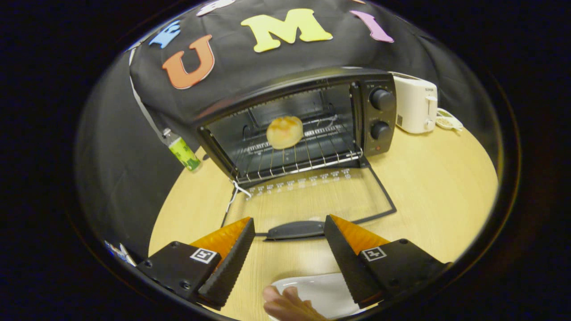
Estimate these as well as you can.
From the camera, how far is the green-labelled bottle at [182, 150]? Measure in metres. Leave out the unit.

0.377

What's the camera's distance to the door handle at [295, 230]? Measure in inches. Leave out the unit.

6.1

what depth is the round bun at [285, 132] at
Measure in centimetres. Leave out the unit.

24.1

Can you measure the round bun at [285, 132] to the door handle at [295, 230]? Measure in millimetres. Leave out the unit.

177

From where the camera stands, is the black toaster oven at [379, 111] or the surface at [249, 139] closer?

black toaster oven at [379, 111]

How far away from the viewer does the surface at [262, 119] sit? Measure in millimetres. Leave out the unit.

418

